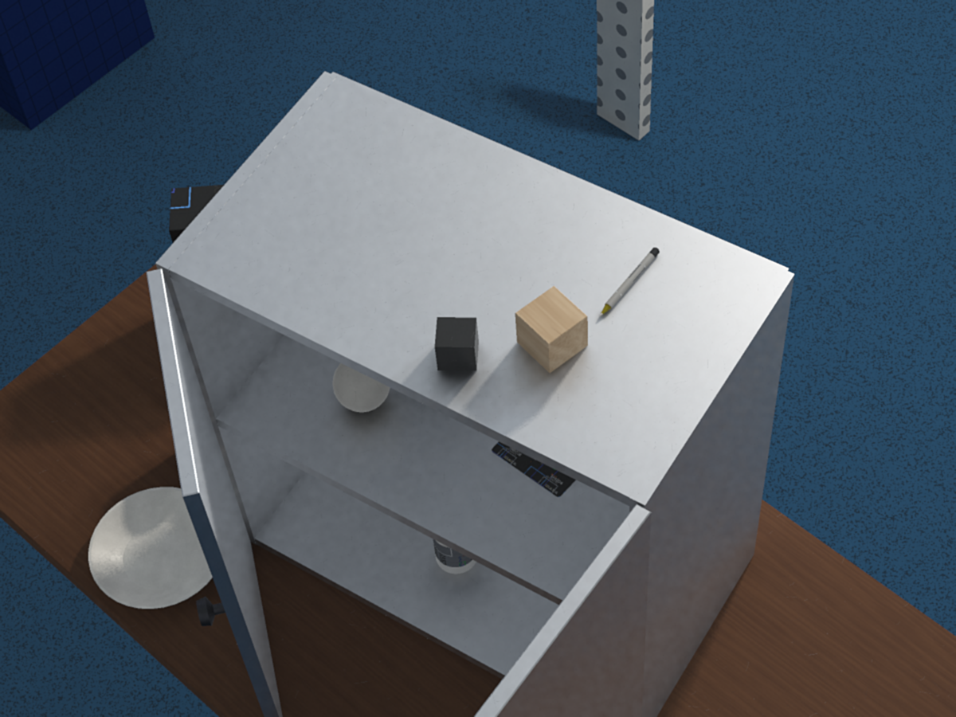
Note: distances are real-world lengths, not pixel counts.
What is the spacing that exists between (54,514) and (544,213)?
0.760 meters

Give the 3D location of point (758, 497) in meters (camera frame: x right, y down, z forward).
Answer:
(0.287, 0.142, 1.865)

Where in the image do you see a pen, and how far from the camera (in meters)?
(630, 280), 1.571 meters

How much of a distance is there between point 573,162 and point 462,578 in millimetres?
1685

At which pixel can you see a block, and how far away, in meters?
(456, 343), 1.509 meters

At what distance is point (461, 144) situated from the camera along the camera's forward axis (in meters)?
1.679

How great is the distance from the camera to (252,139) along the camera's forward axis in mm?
3607

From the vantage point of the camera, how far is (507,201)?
1637 mm

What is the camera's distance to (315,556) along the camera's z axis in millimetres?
1998

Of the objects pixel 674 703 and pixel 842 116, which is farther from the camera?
pixel 842 116

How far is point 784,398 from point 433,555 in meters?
1.343

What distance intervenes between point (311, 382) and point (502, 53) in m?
1.987

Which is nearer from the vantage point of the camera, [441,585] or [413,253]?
[413,253]

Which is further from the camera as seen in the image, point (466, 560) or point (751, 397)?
point (466, 560)

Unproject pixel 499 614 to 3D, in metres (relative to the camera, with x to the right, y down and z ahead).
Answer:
(0.023, 0.274, 1.945)

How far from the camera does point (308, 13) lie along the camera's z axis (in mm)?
3799

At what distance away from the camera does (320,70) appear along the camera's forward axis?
3.703m

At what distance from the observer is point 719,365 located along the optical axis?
4.997ft

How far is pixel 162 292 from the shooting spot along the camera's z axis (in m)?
1.600
